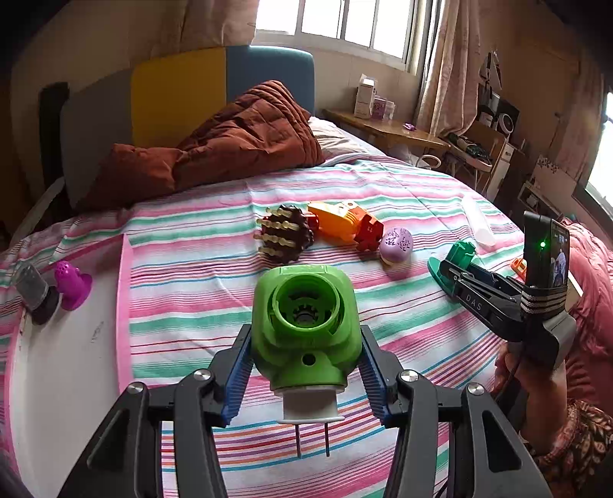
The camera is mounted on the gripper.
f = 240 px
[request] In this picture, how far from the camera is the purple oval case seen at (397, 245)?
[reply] Around 27.0 cm
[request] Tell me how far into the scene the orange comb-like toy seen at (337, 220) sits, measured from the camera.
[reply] Around 29.9 cm
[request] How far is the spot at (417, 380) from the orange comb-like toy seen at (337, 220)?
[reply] Around 25.0 cm
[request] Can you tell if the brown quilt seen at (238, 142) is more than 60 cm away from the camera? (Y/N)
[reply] N
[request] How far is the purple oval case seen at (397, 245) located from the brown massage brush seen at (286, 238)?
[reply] Around 13.4 cm
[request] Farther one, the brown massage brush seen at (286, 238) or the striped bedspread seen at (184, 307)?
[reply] The brown massage brush
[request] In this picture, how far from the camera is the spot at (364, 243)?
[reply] Around 28.5 cm
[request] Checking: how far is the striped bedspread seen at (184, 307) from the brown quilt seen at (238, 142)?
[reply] Around 31.5 cm
